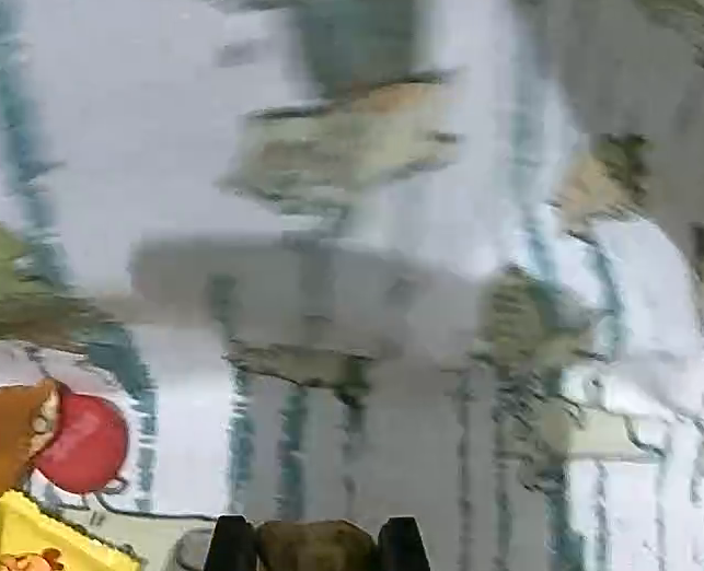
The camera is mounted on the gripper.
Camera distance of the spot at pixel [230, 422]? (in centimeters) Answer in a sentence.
The distance between the lens and the spot at pixel [230, 422] is 19.3 cm.

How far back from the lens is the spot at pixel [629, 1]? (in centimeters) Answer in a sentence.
The spot at pixel [629, 1] has a depth from the camera of 13.2 cm.

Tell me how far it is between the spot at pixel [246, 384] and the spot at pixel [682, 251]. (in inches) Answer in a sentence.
Between the spot at pixel [246, 384] and the spot at pixel [682, 251], the distance is 5.4 in.

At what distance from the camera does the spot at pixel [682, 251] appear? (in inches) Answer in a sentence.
The spot at pixel [682, 251] lies at roughly 7.2 in from the camera.

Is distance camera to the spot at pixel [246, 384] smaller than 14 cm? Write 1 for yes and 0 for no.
0

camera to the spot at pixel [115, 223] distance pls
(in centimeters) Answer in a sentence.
Along the camera's viewing axis, the spot at pixel [115, 223] is 9.7 cm out.

